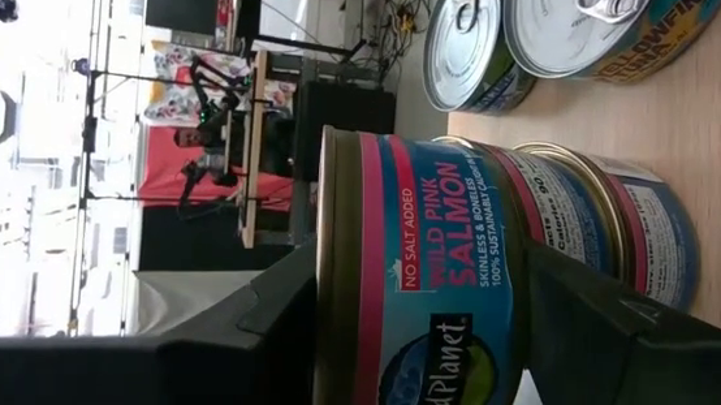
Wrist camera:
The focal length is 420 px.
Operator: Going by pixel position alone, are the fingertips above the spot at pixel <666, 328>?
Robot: Yes.
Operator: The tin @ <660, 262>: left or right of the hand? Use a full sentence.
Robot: The tin @ <660, 262> lies to the gripper's right.
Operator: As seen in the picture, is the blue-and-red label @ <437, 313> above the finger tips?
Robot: No.
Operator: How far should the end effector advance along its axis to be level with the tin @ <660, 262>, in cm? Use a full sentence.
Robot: Counting only the direction the gripper points, the tin @ <660, 262> is ahead of the jaw tips by 2.3 cm.
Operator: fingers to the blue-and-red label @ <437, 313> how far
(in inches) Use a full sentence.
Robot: The blue-and-red label @ <437, 313> lies roughly 1.2 in from the fingertips.
